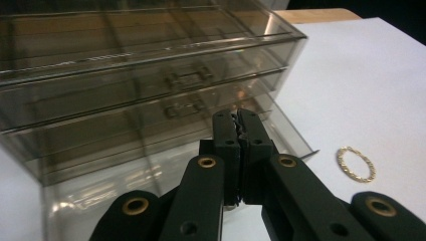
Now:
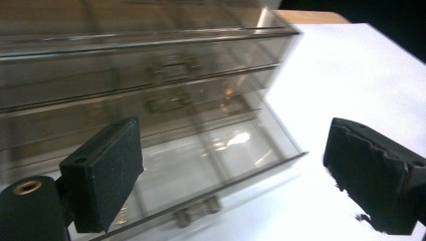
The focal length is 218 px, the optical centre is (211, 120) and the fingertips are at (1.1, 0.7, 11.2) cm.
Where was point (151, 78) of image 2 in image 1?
[169, 88]
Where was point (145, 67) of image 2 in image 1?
[163, 79]
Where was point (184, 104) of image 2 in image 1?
[199, 109]
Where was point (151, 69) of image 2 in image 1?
[168, 80]
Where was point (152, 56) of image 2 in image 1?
[169, 67]
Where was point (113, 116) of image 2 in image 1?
[134, 123]
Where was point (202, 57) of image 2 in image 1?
[215, 66]
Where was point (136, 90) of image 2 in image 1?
[155, 99]
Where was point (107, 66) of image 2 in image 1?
[129, 79]
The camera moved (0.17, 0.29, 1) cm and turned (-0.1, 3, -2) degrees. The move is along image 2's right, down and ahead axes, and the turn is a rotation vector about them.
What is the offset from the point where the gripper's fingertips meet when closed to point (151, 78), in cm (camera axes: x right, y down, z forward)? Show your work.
Same point in image 1: (169, 88)
Lens distortion: small
With the camera's turn undone = (169, 88) rotated by (0.1, -3, 2) degrees = (158, 86)
Disparity in y = 86 - 78 = 8 px, too small to triangulate
Depth by eye ≈ 14.5 cm
Right of the camera = (x - centre x) · depth / focal length = (151 - 211) · 14.5 / 218 = -4.0 cm
Down from the camera = (y - centre y) · depth / focal length = (78 - 120) · 14.5 / 218 = -2.8 cm
Offset = (right, down, depth) - fingertips = (-4.0, -2.8, 14.5) - (1.1, 0.7, 11.2) = (-5.1, -3.5, 3.3) cm
Between the fingers? no
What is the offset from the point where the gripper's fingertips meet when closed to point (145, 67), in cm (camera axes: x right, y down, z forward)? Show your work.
Same point in image 1: (163, 79)
Lens distortion: small
With the camera's turn undone = (163, 79) rotated by (0.1, -3, 2) degrees = (152, 76)
Disparity in y = 76 - 67 = 9 px, too small to triangulate
Depth by eye ≈ 13.6 cm
Right of the camera = (x - centre x) · depth / focal length = (145 - 211) · 13.6 / 218 = -4.1 cm
Down from the camera = (y - centre y) · depth / focal length = (67 - 120) · 13.6 / 218 = -3.3 cm
Offset = (right, down, depth) - fingertips = (-4.1, -3.3, 13.6) - (1.1, 0.7, 11.2) = (-5.2, -4.0, 2.4) cm
Between the fingers? no
